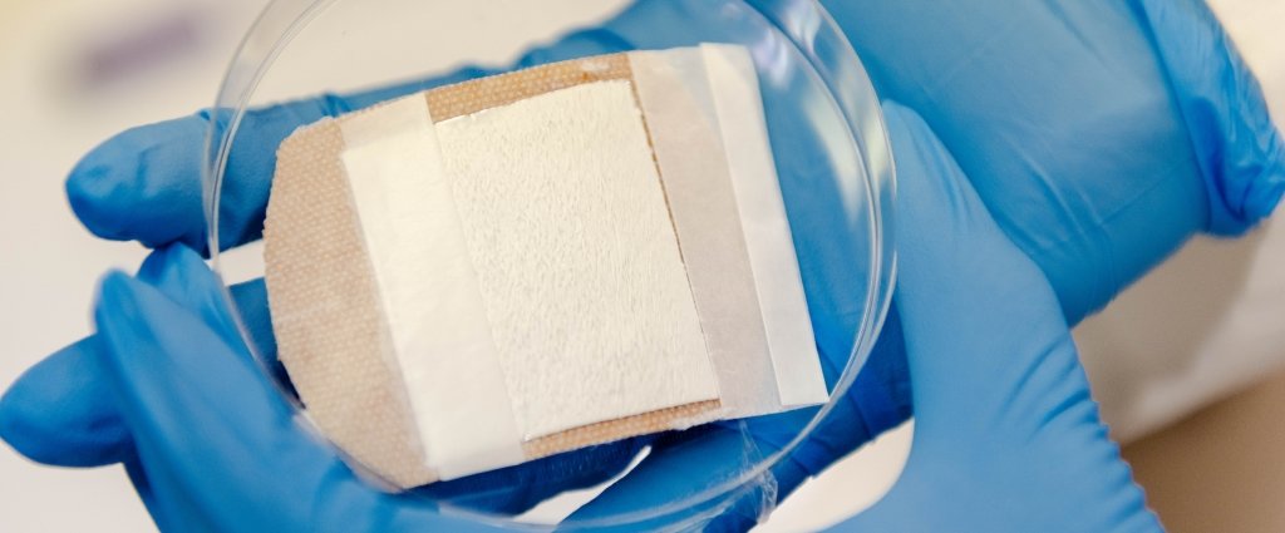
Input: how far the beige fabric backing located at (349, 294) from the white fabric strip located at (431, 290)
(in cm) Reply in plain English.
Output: 1.2 cm
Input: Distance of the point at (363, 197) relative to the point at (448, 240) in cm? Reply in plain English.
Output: Estimated: 1.4 cm.
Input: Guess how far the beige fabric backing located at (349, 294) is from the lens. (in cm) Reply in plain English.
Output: I'd estimate 17.2 cm.
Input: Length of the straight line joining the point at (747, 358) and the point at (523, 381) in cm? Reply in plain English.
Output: 3.2 cm
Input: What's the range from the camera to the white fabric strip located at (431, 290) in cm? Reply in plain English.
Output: About 16.8 cm.
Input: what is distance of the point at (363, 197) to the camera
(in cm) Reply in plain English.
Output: About 17.2 cm.
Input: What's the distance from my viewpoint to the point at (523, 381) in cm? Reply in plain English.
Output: About 17.0 cm from the camera.
